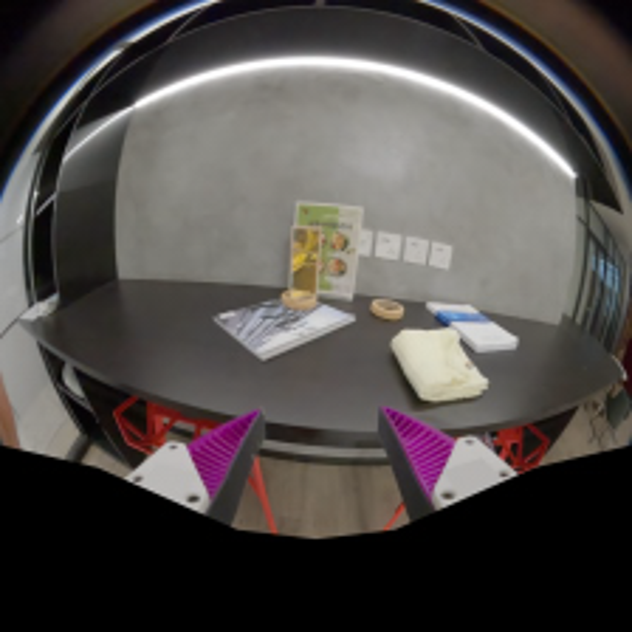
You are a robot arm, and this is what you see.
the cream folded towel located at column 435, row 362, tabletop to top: 5.6 cm
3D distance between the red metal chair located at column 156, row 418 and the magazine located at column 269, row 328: 58.9 cm
